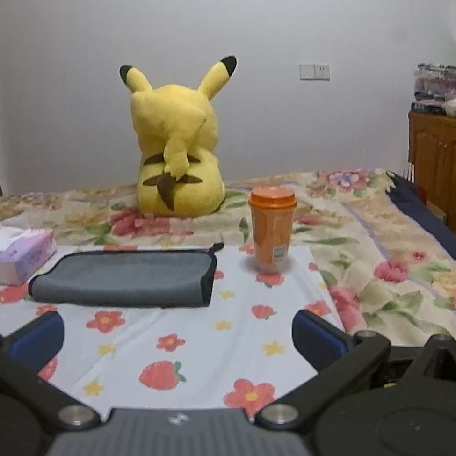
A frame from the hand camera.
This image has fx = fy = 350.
Operator: Compute the real length of the orange cup. Round it. Reply in plain English.
Robot: Roughly 14 centimeters at its longest.
Operator: Would a 3 centimeters slot accommodate the orange cup widthwise? True or false?
Robot: false
Operator: How far off is the orange cup at [272, 205] from the tissue box at [10, 268]? Round it. Reply in plain English.
Robot: About 47 centimeters apart.
Operator: For my depth test, please say which of the yellow plush toy and the tissue box is the farther object. Reply in plain English.
Robot: That would be the yellow plush toy.
Operator: How far off is the orange cup from whoever took this picture? Round it. Reply in plain English.
Robot: Close to 53 centimeters.
